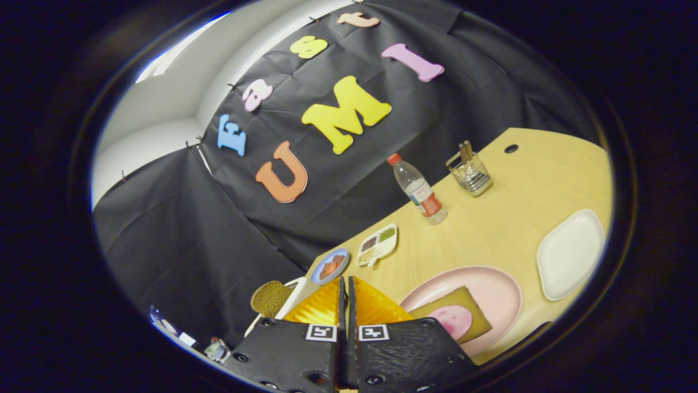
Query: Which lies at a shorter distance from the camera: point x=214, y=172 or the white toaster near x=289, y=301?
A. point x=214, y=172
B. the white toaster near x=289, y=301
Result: B.
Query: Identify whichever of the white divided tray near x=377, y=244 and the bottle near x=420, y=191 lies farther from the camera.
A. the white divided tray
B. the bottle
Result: A.
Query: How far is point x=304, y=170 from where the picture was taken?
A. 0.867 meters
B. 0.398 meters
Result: A.
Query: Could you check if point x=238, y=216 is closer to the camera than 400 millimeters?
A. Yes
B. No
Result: B.
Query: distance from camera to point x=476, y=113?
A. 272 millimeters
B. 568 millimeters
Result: B.
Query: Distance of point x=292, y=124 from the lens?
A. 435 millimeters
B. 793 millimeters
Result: B.
